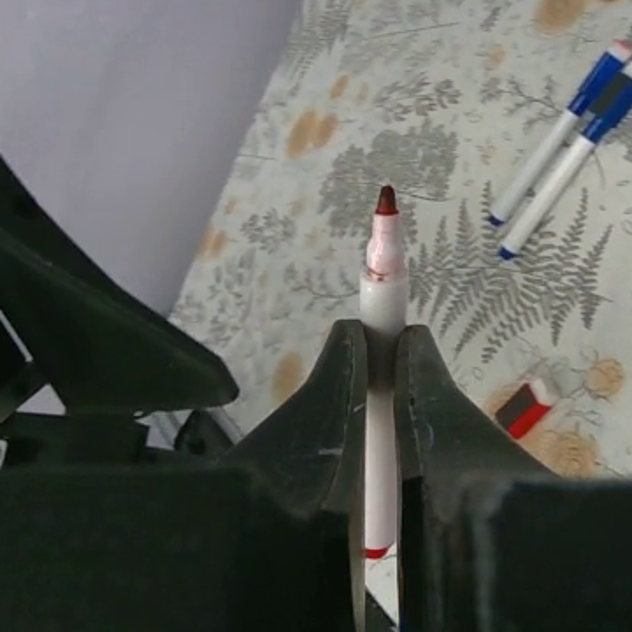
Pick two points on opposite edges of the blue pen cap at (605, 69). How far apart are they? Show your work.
Real size ≈ 4.0 cm
Edge pixels: (572, 112), (625, 45)
Size in pixels = sqrt((625 - 572)^2 + (112 - 45)^2) = 85 px
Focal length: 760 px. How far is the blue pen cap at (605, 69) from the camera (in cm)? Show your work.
Depth = focal length * real size / size in pixels = 760 * 4.0 / 85 = 35.8 cm
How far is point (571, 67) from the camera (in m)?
0.41
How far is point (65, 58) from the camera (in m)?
0.69
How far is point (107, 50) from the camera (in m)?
0.71
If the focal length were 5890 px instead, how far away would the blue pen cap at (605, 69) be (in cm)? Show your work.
Depth = focal length * real size / size in pixels = 5890 * 4.0 / 85 = 277.2 cm
